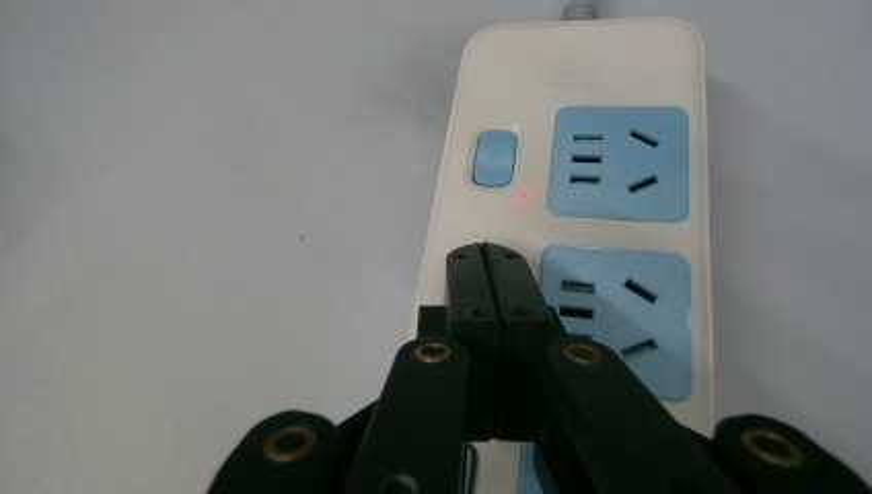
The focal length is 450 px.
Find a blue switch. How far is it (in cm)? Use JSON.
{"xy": [494, 157], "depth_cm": 12.6}
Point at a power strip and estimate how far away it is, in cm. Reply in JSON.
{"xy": [574, 71], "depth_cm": 13.1}
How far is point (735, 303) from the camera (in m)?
0.13
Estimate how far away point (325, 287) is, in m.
0.16
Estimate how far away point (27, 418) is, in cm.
16.6
